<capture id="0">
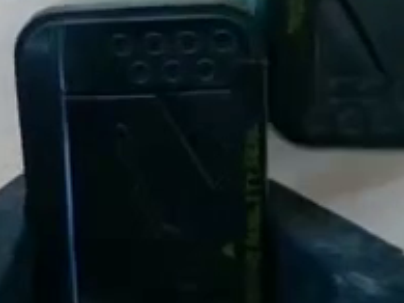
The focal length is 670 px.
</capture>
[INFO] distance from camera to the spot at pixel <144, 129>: 8.3 centimeters.
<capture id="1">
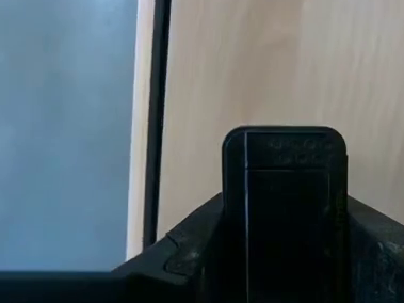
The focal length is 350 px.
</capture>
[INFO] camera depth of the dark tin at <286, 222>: 8.0 centimeters.
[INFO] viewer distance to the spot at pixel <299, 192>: 7.9 centimeters.
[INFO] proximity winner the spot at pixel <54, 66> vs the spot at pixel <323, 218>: The spot at pixel <323, 218>.
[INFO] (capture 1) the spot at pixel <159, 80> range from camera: 21.5 centimeters.
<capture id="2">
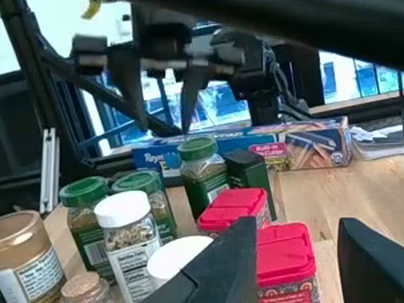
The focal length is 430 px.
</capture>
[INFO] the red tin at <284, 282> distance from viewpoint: 26.2 centimeters.
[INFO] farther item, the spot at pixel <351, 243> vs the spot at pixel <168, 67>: The spot at pixel <168, 67>.
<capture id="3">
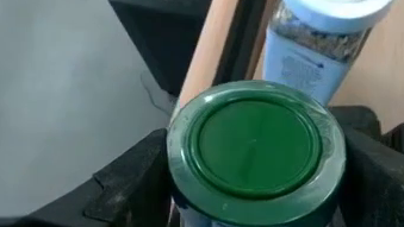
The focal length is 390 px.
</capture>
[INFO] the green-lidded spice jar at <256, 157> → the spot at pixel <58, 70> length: 127.7 centimeters.
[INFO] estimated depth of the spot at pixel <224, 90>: 9.4 centimeters.
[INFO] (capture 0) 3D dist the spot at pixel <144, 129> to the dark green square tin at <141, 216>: 1.1 centimeters.
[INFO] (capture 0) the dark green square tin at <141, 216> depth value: 8.6 centimeters.
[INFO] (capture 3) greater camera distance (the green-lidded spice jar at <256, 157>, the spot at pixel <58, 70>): The spot at pixel <58, 70>.
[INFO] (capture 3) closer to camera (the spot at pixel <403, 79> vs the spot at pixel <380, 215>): The spot at pixel <380, 215>.
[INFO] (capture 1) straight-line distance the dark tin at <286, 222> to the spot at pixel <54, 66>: 131.7 centimeters.
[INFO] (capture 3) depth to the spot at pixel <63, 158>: 117.1 centimeters.
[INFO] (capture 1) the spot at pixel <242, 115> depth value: 18.8 centimeters.
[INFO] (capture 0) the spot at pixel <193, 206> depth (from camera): 8.6 centimeters.
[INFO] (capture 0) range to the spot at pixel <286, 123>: 8.6 centimeters.
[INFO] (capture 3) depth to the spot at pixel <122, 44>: 126.0 centimeters.
